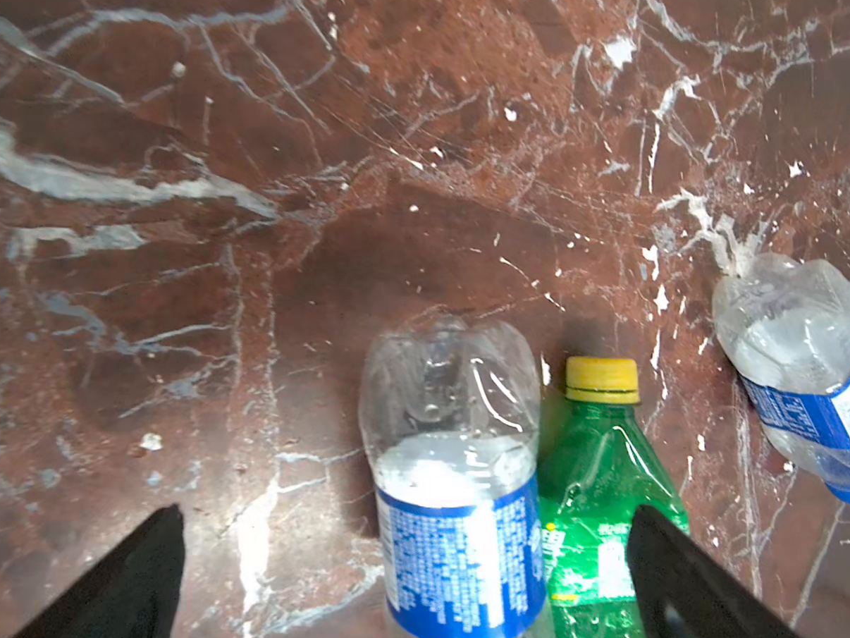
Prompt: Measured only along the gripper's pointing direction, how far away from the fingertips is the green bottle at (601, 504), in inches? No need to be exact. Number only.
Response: 3

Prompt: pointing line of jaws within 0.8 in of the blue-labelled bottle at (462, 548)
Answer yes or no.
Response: No

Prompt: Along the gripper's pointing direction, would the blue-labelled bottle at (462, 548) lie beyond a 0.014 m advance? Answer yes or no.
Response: Yes

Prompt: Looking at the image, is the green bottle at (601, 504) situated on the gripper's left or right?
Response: right

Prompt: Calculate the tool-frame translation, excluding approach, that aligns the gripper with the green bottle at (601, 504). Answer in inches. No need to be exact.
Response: right 3; down 3

